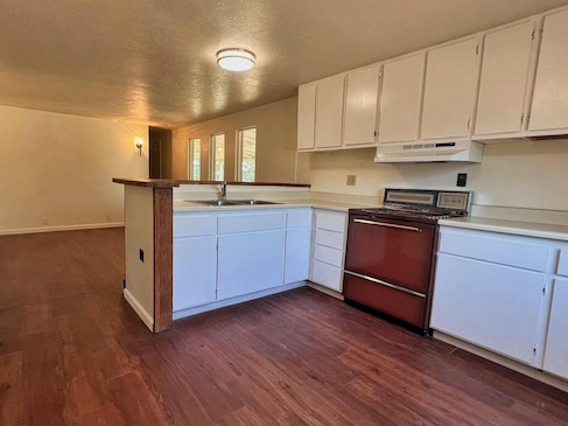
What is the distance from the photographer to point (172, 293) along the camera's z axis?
2.33m

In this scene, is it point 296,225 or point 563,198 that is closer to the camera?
point 563,198

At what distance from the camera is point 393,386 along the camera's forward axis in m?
1.87

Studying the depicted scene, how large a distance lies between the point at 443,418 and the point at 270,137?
13.0ft

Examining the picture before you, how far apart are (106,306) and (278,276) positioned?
158cm

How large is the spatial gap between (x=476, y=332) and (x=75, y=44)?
153 inches

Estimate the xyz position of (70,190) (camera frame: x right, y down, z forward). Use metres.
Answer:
(-4.13, -0.42, 5.74)

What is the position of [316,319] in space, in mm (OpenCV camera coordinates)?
(262, 906, 2688)

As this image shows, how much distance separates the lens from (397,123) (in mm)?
2910

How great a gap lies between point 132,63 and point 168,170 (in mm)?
5287

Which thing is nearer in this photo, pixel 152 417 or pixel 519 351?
pixel 152 417

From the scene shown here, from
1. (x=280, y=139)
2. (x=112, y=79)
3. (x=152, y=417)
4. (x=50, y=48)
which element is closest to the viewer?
(x=152, y=417)

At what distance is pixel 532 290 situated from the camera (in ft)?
6.62

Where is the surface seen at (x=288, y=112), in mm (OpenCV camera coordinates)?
(39, -1401, 4454)

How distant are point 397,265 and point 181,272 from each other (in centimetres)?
173

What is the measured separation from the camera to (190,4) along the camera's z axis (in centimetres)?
202

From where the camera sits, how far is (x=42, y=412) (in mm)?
1434

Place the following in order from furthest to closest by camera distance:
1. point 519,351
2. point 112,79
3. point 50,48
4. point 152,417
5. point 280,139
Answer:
1. point 280,139
2. point 112,79
3. point 50,48
4. point 519,351
5. point 152,417

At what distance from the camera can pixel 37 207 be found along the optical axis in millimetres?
5414

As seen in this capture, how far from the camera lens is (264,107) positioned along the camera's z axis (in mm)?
4890

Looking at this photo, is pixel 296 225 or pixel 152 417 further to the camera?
pixel 296 225

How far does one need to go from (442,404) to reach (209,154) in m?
5.60

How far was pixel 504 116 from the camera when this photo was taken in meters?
2.33
